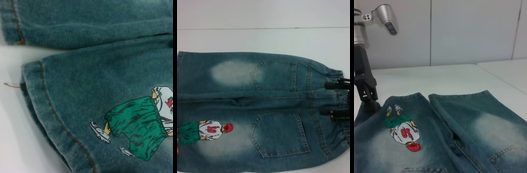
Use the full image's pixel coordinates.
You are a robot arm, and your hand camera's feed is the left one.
* **point-to-point distance point column 114, row 71–the printed leg @ column 49, row 108:** 73mm
* **more remote of point column 114, row 71 and the printed leg @ column 49, row 108:** point column 114, row 71
* **depth reading for point column 110, row 48:** 204mm
* **lens-to-point column 60, row 65 distance:** 179mm
* **range to point column 39, row 100:** 165mm
* **straight-line distance point column 157, row 93 to point column 164, row 39:** 63mm
* **straight-line distance point column 110, row 48 to point column 45, row 83:** 72mm
